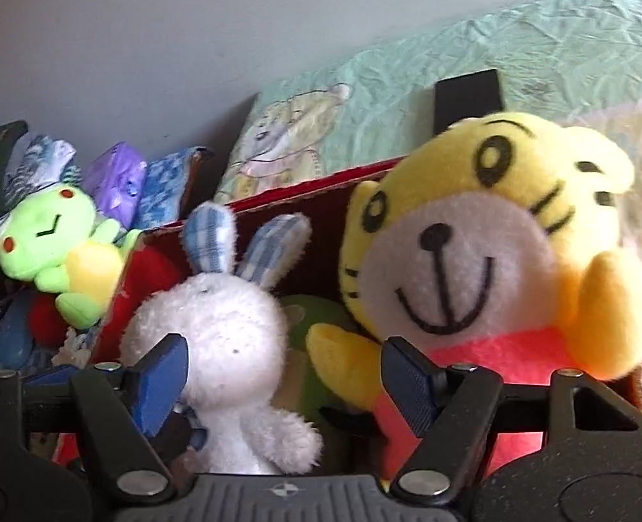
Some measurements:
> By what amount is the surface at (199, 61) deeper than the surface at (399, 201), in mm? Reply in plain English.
The additional distance from the camera to the surface at (199, 61), beyond the surface at (399, 201), is 467 mm.
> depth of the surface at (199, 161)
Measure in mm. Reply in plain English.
In this image, the depth of the surface at (199, 161) is roughly 670 mm.
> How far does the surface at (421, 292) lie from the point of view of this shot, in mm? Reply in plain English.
Along the camera's viewing axis, the surface at (421, 292) is 160 mm out.
